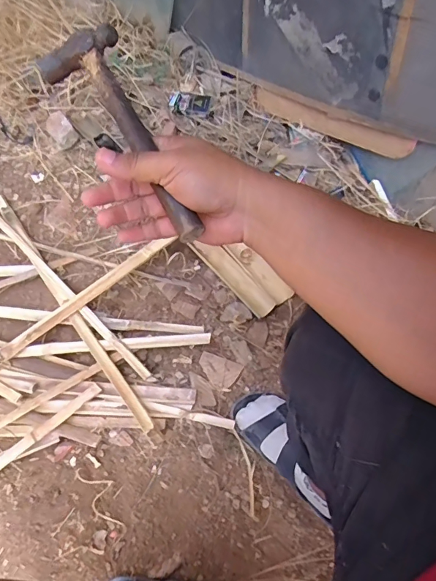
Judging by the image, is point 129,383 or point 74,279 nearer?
point 129,383

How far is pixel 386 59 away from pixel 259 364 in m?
0.65

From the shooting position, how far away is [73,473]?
759mm

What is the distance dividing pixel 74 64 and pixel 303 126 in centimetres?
77.3

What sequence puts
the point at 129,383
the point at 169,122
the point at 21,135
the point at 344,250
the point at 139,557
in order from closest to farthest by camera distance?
the point at 344,250 → the point at 139,557 → the point at 129,383 → the point at 169,122 → the point at 21,135

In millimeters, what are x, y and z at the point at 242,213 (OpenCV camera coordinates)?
(19, -60, 320)

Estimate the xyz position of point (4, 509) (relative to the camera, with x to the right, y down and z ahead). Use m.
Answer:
(-0.377, 0.387, 0.731)

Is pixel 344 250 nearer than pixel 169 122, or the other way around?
pixel 344 250

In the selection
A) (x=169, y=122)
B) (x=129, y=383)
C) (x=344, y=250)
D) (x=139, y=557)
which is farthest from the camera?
(x=169, y=122)

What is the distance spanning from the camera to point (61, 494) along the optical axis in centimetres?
74.3

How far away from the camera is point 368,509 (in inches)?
14.06

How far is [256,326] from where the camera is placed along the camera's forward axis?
851 millimetres

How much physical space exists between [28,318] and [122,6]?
114.7 cm

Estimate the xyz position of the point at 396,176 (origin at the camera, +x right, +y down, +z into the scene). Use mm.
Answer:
(411, -261, 952)

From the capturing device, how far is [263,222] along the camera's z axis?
0.32m

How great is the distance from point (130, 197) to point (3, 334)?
67.2 cm

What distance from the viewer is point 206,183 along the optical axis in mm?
309

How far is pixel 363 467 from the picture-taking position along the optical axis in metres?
0.36

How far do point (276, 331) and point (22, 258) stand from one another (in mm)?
643

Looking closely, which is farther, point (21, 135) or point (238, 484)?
point (21, 135)

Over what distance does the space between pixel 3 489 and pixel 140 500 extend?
0.26 metres

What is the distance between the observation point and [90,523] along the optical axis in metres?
0.71

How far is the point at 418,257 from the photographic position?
0.30 meters
